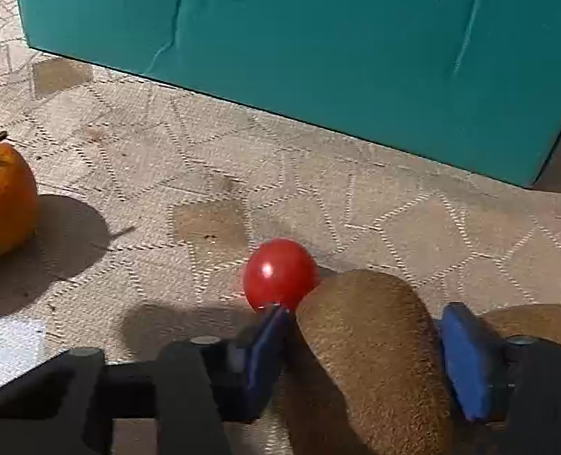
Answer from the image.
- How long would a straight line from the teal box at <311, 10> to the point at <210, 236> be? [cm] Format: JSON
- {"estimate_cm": 9.7}
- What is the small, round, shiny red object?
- Possibly a cherry tomato
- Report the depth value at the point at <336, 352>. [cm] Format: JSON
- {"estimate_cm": 12.4}
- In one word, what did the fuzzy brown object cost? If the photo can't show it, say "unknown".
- Unknown
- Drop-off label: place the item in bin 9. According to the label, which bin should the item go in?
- Bin 9
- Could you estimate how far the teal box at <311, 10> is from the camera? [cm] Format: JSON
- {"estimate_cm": 21.0}
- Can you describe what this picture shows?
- A gripper with blue-tipped fingers is around a fuzzy brown fruit that looks like a kiwi, with a small red round object, part of an orange fruit and a large teal object on a patterned cloth.
